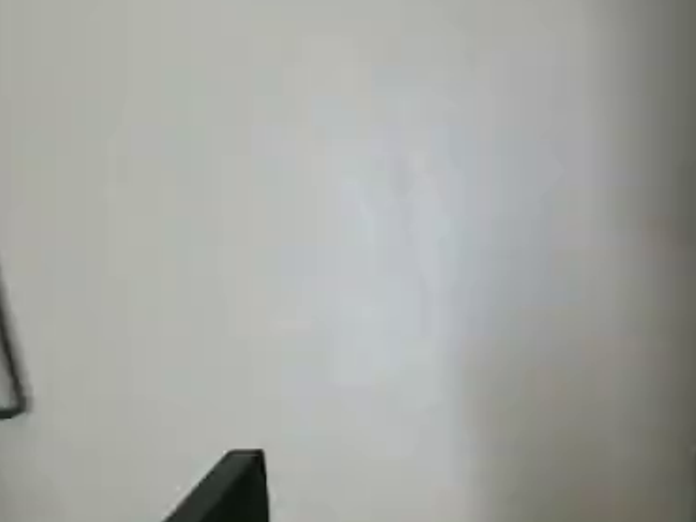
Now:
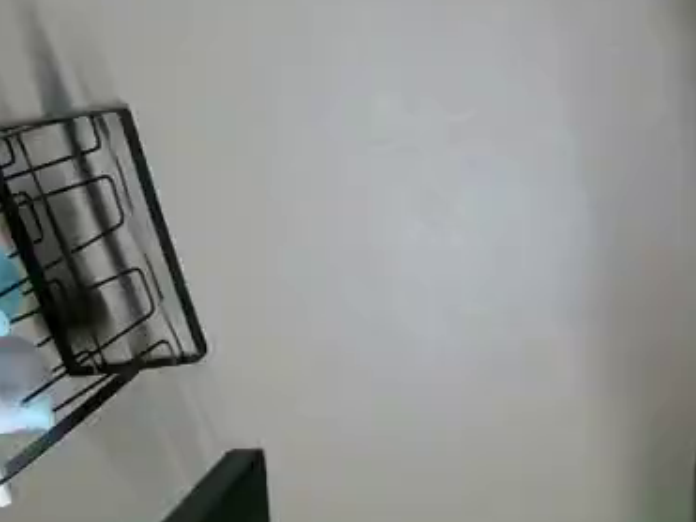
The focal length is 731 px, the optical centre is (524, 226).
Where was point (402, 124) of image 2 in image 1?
[239, 200]
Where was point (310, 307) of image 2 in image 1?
[134, 374]
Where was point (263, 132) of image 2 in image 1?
[101, 192]
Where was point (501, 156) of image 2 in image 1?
[336, 244]
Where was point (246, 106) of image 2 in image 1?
[86, 164]
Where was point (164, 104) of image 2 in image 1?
[4, 153]
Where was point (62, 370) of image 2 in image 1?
out of view
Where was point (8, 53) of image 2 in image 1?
out of view
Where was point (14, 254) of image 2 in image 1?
out of view
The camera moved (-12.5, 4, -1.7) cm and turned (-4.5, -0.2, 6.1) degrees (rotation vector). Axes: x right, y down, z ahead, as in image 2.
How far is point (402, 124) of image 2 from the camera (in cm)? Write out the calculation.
Same point in image 1: (239, 200)
Lens distortion: small
Corrected for the turn = (239, 200) rotated by (4.5, 0.2, -6.1) degrees = (237, 173)
Disparity in x = 237 - 402 = -165 px
Pixels from centre = 237 - 524 = -287 px
Depth = (focal length * move right - pixels from centre * move ahead) / disparity = (731 * (-12.5) - (-287) * (-1.7)) / (-165) = (-9137.5 - 487.9) / (-165) = -9625.4 / (-165) = 58.3 cm
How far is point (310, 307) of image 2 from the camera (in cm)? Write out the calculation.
Same point in image 1: (134, 374)
Lens distortion: small
Corrected for the turn = (134, 374) rotated by (4.5, 0.2, -6.1) degrees = (158, 355)
Disparity in x = 158 - 310 = -152 px
Pixels from centre = 158 - 524 = -366 px
Depth = (focal length * move right - pixels from centre * move ahead) / disparity = (731 * (-12.5) - (-366) * (-1.7)) / (-152) = (-9137.5 - 622.2) / (-152) = -9759.7 / (-152) = 64.2 cm
